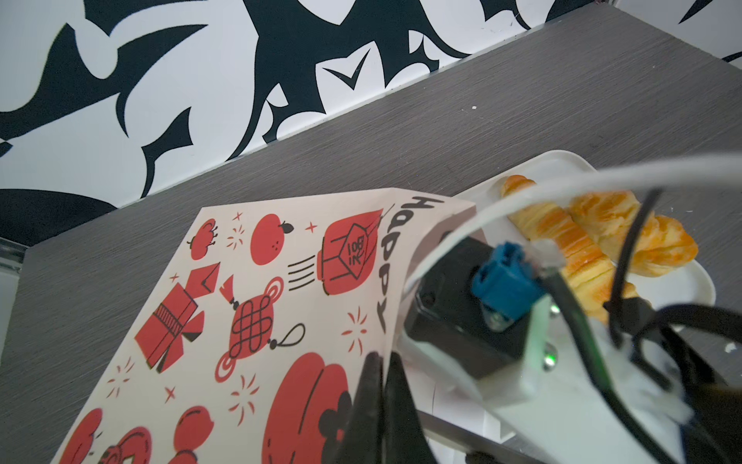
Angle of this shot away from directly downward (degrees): 28 degrees
